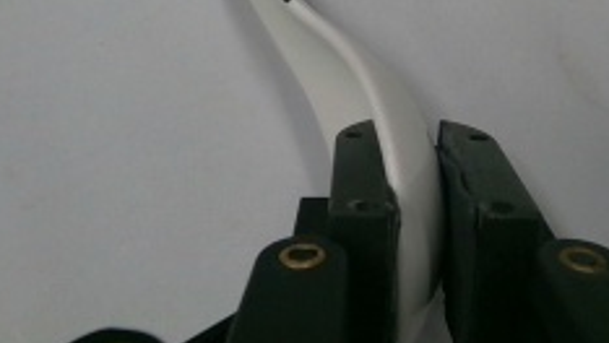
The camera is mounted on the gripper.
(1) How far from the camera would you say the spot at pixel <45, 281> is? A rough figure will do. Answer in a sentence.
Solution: Along the camera's viewing axis, the spot at pixel <45, 281> is 13 cm out.
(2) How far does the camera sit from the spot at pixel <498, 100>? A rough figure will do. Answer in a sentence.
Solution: Measured from the camera, the spot at pixel <498, 100> is 12 cm away.
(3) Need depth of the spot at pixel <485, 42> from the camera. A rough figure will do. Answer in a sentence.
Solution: The estimated depth of the spot at pixel <485, 42> from the camera is 13 cm.
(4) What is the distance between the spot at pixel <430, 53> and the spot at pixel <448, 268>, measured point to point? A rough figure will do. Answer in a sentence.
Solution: Taking depth into account, the spot at pixel <430, 53> and the spot at pixel <448, 268> are 6 cm apart.
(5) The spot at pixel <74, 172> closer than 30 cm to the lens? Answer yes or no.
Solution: yes
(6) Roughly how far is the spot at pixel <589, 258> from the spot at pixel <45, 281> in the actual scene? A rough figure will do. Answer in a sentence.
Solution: Measured point to point, the spot at pixel <589, 258> and the spot at pixel <45, 281> are 11 cm apart.
